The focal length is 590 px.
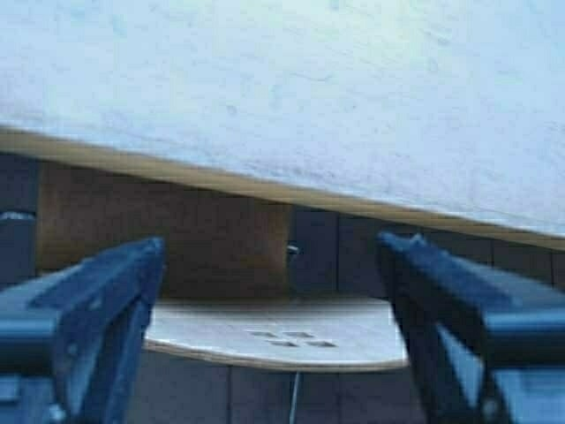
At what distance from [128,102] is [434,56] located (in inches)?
13.41

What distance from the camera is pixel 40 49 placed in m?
0.431

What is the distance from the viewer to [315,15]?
558 millimetres

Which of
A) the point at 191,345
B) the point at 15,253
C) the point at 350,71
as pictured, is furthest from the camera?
the point at 15,253

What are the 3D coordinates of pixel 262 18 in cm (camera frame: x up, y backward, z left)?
(19.1, -52.8, 1.9)

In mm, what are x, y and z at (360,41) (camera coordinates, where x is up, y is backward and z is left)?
(187, -583, -76)

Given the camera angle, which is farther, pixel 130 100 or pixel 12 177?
pixel 12 177

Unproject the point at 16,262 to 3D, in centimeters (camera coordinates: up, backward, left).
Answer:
(-6.0, -103.8, 47.5)

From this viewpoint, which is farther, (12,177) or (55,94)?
(12,177)

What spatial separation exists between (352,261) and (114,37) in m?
0.988

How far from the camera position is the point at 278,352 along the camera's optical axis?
0.449 m

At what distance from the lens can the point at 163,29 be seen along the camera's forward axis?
48.1 centimetres

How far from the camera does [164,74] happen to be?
47.8 cm

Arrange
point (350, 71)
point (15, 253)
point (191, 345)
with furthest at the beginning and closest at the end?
point (15, 253), point (350, 71), point (191, 345)

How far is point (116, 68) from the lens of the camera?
45.8cm

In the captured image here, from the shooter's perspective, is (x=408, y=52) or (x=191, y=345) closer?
(x=191, y=345)

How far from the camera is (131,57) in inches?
18.35

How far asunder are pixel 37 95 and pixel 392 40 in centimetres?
35.6

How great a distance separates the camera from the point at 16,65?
0.421 metres

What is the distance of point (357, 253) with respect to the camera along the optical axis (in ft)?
4.539

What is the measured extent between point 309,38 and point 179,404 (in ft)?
2.743

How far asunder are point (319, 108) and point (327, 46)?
7.1 centimetres
